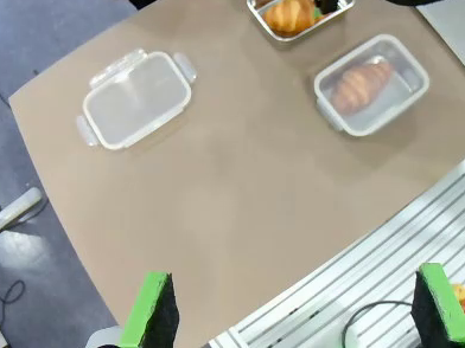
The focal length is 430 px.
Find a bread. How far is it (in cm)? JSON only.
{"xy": [360, 85], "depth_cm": 73.5}
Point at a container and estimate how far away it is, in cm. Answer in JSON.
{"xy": [407, 85], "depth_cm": 78.1}
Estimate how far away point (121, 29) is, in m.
0.77
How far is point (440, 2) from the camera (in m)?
0.85
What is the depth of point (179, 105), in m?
0.73
